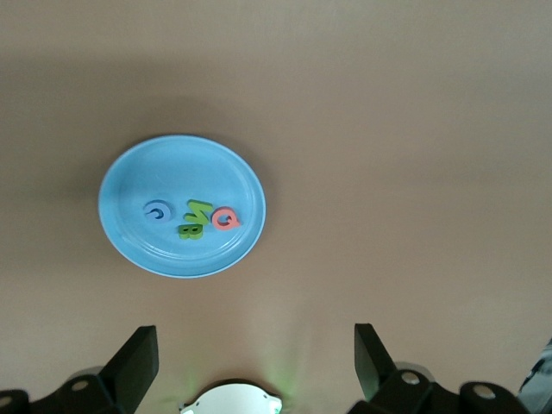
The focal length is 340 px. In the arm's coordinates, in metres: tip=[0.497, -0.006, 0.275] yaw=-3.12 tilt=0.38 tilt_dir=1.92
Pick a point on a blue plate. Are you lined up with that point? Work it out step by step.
Blue plate: pixel (169, 172)
Going straight down, the gripper lands at: (238, 160)
Error right in the image ≈ -0.083 m
Error up in the image ≈ -0.017 m
Image right, in the arm's axes = (cos(yaw), sin(yaw)) = (cos(-3.12), sin(-3.12)) = (-1.000, -0.022)
Image up, in the arm's axes = (-sin(yaw), cos(yaw)) = (0.022, -1.000)
Move = error right × image right + error up × image up = -0.083 × (-1.000, -0.022) + (-0.017) × (0.022, -1.000) = (0.083, 0.019) m
Target = tip + move = (0.497, -0.006) + (0.083, 0.019) = (0.580, 0.013) m
Distance to move = √(0.083² + 0.019²) = 0.085 m
Lined up (within 0.02 m)? 0.085 ≥ 0.02, so no
